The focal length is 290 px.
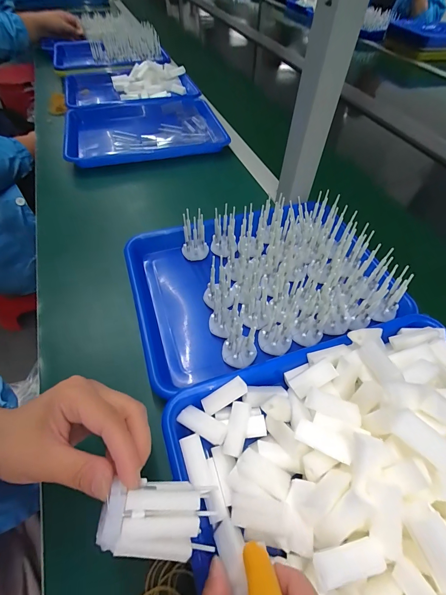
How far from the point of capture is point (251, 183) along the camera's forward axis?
591 millimetres

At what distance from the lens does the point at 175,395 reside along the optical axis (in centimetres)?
28.0

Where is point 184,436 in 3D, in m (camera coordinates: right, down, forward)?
(-0.035, 0.125, 0.259)

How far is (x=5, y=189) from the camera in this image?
0.732m

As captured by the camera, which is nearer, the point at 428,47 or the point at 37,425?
the point at 37,425

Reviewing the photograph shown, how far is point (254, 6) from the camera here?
208.0 cm

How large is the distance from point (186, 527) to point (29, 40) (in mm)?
1354

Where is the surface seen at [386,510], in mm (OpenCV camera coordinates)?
(112, 146, 199)

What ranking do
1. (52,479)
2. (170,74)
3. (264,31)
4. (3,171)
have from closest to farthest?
(52,479) → (3,171) → (170,74) → (264,31)

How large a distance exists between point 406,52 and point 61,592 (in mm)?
1934

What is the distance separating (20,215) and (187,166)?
505 millimetres

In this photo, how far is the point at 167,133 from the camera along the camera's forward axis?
0.628 meters

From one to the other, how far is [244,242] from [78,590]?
401 mm

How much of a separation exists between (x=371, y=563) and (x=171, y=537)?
0.136 metres

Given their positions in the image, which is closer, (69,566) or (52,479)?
(52,479)

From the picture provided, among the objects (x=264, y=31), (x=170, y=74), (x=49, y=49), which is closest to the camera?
(x=170, y=74)

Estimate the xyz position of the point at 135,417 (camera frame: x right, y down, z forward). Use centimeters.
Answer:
(-6.3, 8.7, 21.0)

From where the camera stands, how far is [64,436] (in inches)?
7.80

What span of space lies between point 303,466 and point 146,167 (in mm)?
582

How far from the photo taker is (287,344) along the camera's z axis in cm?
33.7

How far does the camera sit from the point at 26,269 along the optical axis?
2.932 feet

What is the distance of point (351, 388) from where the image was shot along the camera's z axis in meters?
0.275

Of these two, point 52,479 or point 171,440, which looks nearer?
point 52,479
